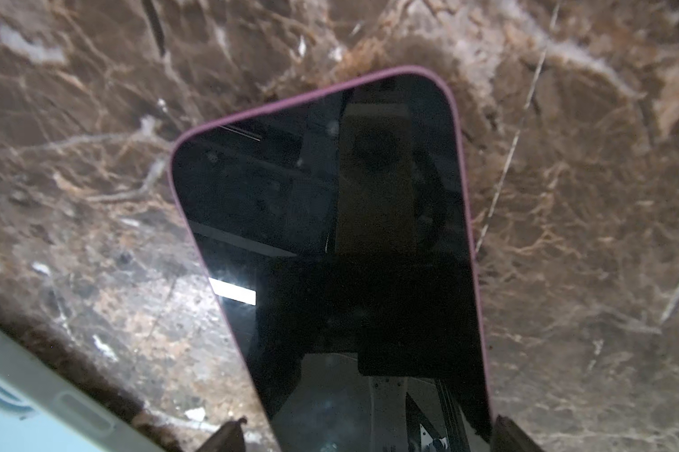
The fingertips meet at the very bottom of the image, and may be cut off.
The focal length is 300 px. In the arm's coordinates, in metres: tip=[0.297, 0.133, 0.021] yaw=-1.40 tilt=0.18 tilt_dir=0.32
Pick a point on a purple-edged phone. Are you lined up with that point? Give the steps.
Purple-edged phone: at (333, 231)
Where the gripper would land: (365, 413)
Offset right in the picture ~ -0.008 m
Offset up in the picture ~ 0.059 m
Picture right, in the arm's axes = (cos(yaw), sin(yaw)) = (cos(-1.40), sin(-1.40)) = (0.170, -0.985)
Picture up, in the arm's axes = (-sin(yaw), cos(yaw)) = (0.985, 0.170)
Move = offset right * picture right + offset up * picture up = -0.008 * (0.170, -0.985) + 0.059 * (0.985, 0.170) = (0.057, 0.018) m
Goal = tip + move = (0.297, 0.133) + (0.057, 0.018) = (0.354, 0.151) m
Length of the move = sqrt(0.057**2 + 0.018**2) = 0.060 m
Lined up (within 0.02 m)? 0.060 >= 0.02, so no
